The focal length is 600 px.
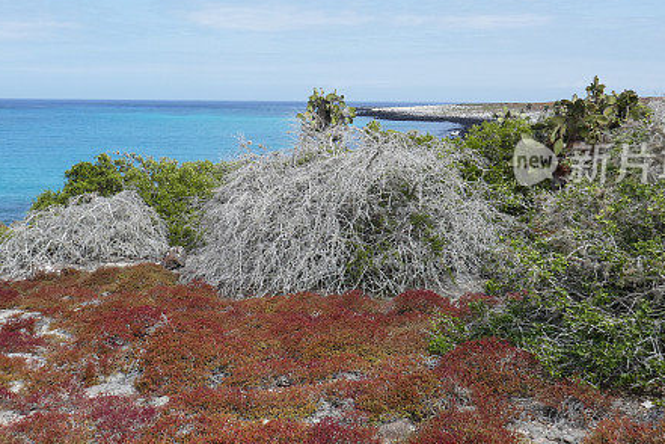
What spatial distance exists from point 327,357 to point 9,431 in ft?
12.9

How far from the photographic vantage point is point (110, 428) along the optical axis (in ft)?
19.6

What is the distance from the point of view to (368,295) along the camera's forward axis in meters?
11.7

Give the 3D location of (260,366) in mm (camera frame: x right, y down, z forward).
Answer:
(-959, 1822, 7798)

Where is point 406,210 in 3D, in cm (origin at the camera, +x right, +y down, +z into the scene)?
(137, -25, 1198)

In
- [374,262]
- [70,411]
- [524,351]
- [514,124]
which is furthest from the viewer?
[514,124]

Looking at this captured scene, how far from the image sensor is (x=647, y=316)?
6999 mm

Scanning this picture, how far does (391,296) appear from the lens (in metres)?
11.5

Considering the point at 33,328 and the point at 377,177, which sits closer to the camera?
the point at 33,328

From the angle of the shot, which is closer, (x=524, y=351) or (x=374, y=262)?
(x=524, y=351)

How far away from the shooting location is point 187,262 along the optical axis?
13.4 metres

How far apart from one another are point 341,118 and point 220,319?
23.6ft

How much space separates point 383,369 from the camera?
7626 millimetres

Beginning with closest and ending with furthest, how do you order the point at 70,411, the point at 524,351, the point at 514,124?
the point at 70,411, the point at 524,351, the point at 514,124

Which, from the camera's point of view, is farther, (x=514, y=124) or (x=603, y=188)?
(x=514, y=124)

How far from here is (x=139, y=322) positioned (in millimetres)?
9235

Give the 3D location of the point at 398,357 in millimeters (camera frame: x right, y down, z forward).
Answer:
(803, 1716, 8154)

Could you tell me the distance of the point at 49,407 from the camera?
661cm

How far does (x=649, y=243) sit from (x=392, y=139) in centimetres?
637

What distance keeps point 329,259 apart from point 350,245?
0.53 m

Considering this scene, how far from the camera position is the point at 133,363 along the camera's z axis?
801 centimetres

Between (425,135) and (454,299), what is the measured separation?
4.65 metres

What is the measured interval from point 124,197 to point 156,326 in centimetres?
657
